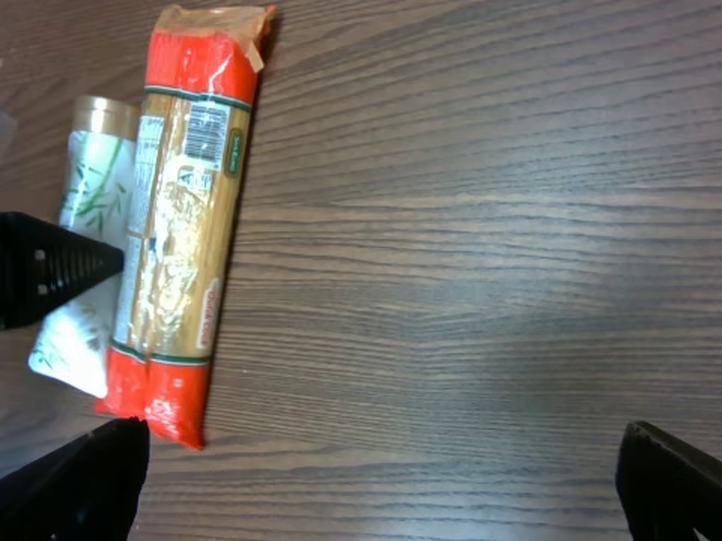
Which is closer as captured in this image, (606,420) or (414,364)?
(606,420)

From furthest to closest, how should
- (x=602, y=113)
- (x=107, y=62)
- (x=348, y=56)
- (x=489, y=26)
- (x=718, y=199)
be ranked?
(x=107, y=62), (x=348, y=56), (x=489, y=26), (x=602, y=113), (x=718, y=199)

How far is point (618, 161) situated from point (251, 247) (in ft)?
0.80

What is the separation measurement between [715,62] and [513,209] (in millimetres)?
131

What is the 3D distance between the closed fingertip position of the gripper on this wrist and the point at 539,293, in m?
0.22

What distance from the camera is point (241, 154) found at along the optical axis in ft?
1.13

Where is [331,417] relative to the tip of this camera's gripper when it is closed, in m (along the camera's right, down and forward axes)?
(-0.023, 0.065, 0.236)

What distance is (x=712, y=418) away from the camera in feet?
0.83

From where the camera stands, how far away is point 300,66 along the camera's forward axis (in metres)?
0.34

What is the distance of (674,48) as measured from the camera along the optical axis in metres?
0.26

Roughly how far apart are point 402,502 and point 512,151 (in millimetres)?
232

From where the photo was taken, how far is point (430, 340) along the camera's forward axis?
307 millimetres

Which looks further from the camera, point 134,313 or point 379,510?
point 134,313

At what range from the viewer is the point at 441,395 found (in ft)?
1.00

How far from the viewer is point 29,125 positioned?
43.4 centimetres

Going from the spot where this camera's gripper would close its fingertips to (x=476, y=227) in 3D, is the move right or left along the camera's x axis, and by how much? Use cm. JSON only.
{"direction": "right", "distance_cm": 6.8}

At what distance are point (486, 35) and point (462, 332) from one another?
18.5 centimetres

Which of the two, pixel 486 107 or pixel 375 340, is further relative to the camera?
pixel 375 340

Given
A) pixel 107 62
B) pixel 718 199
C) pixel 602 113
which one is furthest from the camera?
pixel 107 62

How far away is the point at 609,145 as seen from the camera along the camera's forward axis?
272mm

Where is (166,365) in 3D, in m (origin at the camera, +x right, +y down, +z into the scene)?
(-0.133, 0.065, 0.338)

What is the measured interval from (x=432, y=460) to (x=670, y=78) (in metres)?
0.26

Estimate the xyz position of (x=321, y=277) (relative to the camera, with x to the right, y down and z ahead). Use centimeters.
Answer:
(-2.7, 0.5, 33.4)

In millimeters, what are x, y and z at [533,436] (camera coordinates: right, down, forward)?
(102, 98, 284)

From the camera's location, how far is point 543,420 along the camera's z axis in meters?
0.28

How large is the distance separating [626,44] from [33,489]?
322 mm

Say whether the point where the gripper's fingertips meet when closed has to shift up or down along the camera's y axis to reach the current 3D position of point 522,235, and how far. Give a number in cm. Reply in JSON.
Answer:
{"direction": "up", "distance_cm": 5.6}
